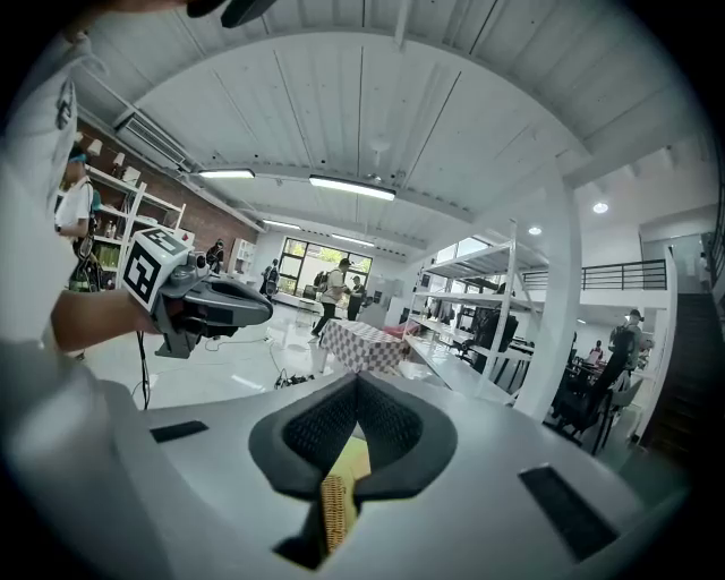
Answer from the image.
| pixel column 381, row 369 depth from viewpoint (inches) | 70.5 |
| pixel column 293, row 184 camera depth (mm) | 2884 |
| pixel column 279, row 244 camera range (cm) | 528.3 |
